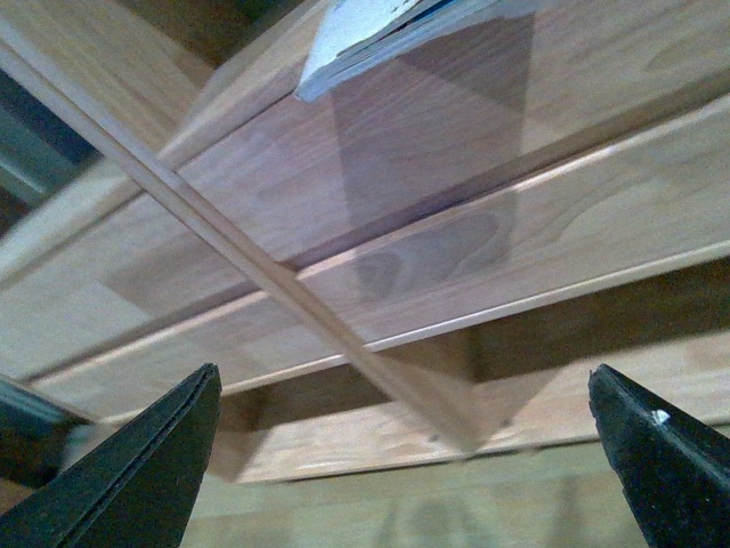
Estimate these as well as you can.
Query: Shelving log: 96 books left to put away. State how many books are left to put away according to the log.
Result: There are 96 books left to put away.
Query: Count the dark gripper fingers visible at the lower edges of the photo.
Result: There are two dark gripper fingers.
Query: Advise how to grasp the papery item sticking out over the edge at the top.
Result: Pinch its overhanging edge gently.
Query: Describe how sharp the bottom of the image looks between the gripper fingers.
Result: It looks soft and blurry there.
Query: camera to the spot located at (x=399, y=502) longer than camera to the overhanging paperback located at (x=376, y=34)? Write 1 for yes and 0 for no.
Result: 1
